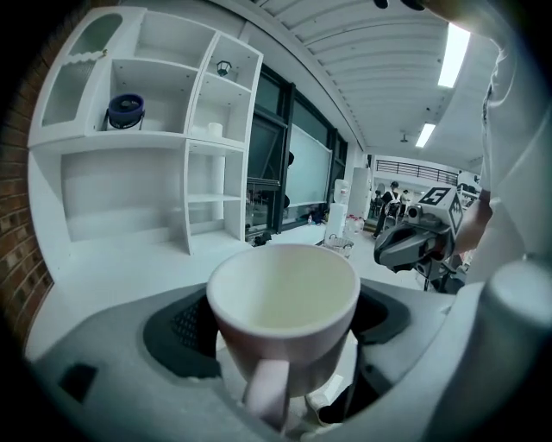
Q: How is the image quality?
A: Fisheye-distorted with dark corners, a cool tint and a soft background.
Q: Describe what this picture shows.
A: A wide-angle view from a gripper shows it holding a pale mug in a bright room with a white shelving unit on the left and people in the distance.
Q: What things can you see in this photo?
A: A pale mug in a gripper, a white shelving unit, a brick wall, dark-framed windows, ceiling lights, another gripper-like device with a black-and-white marker, and people in the background.
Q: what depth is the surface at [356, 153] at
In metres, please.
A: 3.31 m
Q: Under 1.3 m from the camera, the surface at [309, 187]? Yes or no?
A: no
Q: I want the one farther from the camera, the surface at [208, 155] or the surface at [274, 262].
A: the surface at [208, 155]
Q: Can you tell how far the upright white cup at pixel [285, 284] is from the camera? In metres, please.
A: 0.09 m
